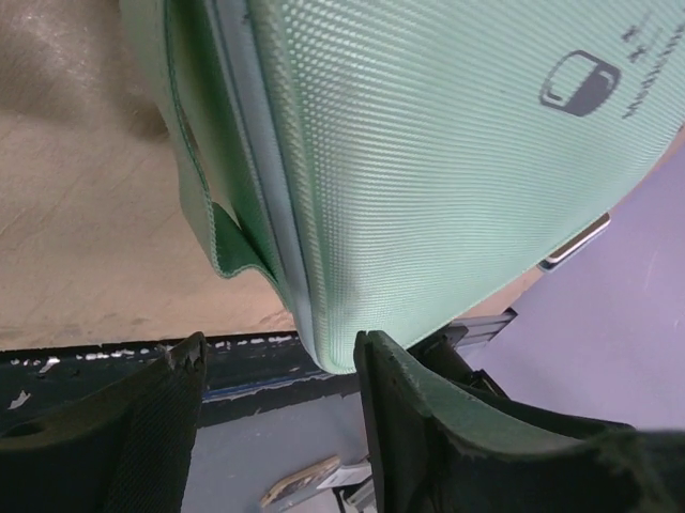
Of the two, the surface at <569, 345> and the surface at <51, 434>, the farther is the surface at <569, 345>.
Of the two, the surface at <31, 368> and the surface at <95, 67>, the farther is the surface at <31, 368>.
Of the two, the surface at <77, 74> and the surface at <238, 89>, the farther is the surface at <77, 74>.
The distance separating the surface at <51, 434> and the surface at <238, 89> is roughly 3 inches.
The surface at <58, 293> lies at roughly 8 inches from the camera.
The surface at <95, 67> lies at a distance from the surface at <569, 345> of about 32 inches.
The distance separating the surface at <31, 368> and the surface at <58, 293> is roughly 2 inches.
